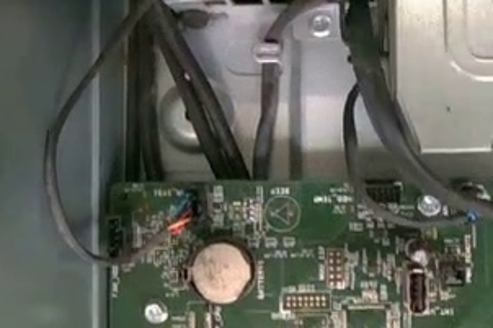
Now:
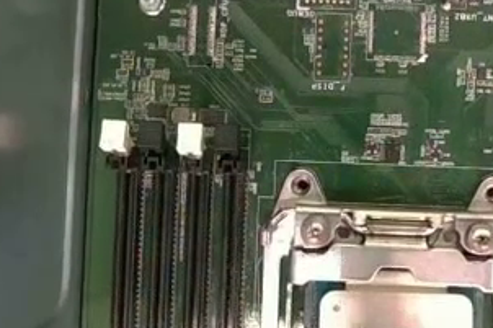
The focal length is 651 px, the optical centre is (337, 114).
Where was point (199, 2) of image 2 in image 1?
[196, 309]
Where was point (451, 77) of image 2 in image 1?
out of view
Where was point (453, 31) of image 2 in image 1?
[414, 325]
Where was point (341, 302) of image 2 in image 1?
out of view
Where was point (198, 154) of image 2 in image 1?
out of view
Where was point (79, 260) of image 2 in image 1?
out of view
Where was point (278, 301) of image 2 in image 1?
out of view
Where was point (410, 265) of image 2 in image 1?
out of view
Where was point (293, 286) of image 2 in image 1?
out of view
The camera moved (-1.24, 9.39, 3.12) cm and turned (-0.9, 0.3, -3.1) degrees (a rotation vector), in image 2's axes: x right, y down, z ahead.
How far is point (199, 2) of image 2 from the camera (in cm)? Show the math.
In image 1: (196, 309)
Lens distortion: small
Corrected for the turn = (196, 309) rotated by (0.9, -0.3, 3.1) degrees = (183, 290)
Parallax in y = 290 - 2 = 288 px
Pixels from centre = 290 - 114 = 176 px
Depth = (focal length * move down - pixels from centre * move ahead) / parallax = (651 * 9.39 - 176 * 3.12) / 288 = (6112.89 - 549.12) / 288 = 5563.77 / 288 = 19.3 cm
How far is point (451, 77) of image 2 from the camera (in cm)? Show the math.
In image 1: out of view, so can't triangulate
Estimated depth ~ 18.9 cm
